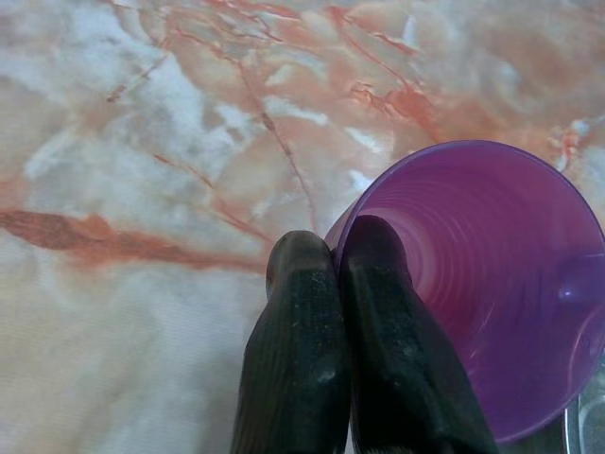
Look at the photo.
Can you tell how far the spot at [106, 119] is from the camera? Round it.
Approximately 8 inches.
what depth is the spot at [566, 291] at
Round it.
I'd estimate 4 inches.
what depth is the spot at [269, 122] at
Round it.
The camera is 9 inches from the spot at [269, 122].
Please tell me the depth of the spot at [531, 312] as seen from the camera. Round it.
The camera is 5 inches from the spot at [531, 312].
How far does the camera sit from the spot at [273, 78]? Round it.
Its depth is about 9 inches.
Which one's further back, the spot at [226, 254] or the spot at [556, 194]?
It's the spot at [226, 254].
